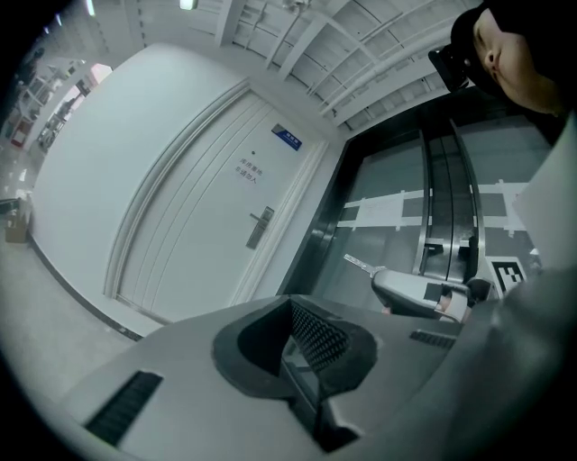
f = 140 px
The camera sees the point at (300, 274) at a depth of 102.7 centimeters.
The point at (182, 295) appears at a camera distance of 76.1 centimeters.
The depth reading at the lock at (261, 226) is 100.2 centimeters.
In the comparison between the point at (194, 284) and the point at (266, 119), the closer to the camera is the point at (194, 284).
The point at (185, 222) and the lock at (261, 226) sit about 53.3 centimeters from each other.
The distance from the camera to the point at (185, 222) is 78.2 centimeters.
